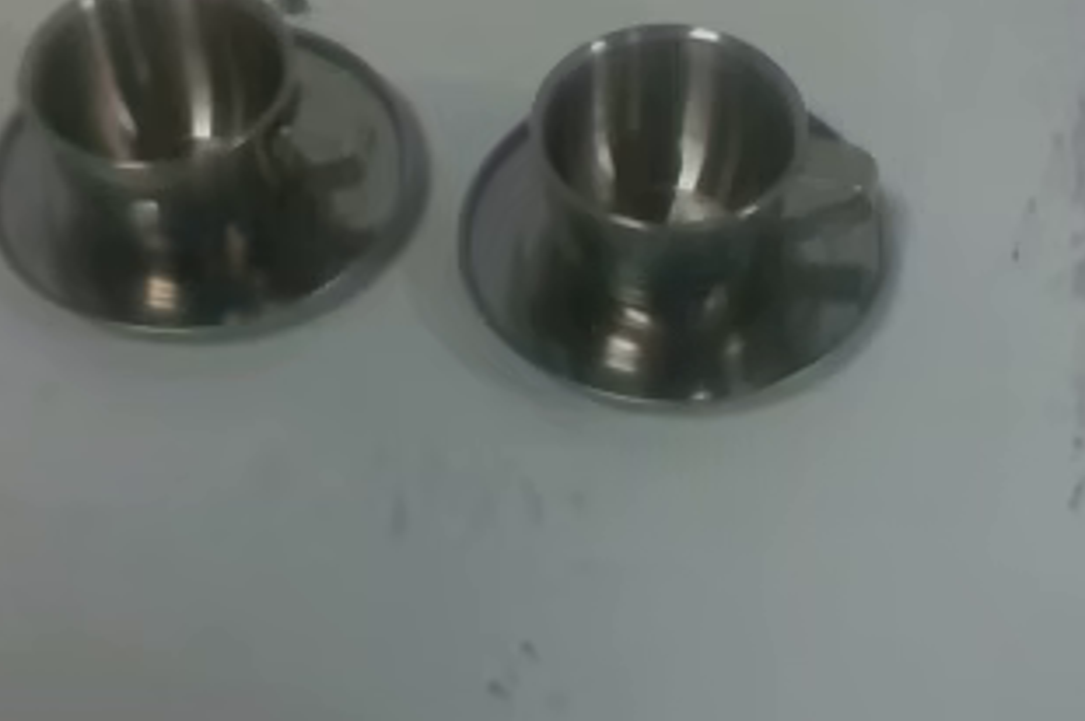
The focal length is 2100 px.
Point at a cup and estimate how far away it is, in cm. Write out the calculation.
Position in the image: (680, 162)
Opposite edges: (561, 240), (789, 78)
Size in pixels = √((789 − 561)² + (240 − 78)²) = 280 px
Actual size ≈ 6.0 cm
Depth = focal length × actual size / size in pixels = 2100 × 6.0 / 280 = 45.0 cm
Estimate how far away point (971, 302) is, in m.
0.460
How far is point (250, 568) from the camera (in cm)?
41.6
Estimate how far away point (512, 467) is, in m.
0.432
